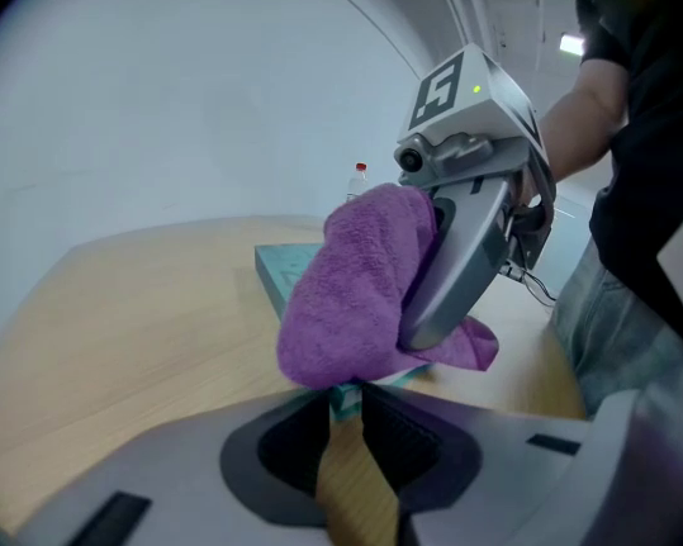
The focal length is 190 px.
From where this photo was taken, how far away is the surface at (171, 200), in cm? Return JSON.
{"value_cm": 53.1}
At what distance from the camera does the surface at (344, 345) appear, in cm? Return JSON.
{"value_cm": 9.1}
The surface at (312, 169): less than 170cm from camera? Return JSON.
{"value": true}
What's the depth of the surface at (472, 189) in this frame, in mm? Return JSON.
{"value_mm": 112}
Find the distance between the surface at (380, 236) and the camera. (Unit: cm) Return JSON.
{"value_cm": 9.8}
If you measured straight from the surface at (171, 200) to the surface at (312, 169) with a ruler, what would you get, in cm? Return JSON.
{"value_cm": 65.1}
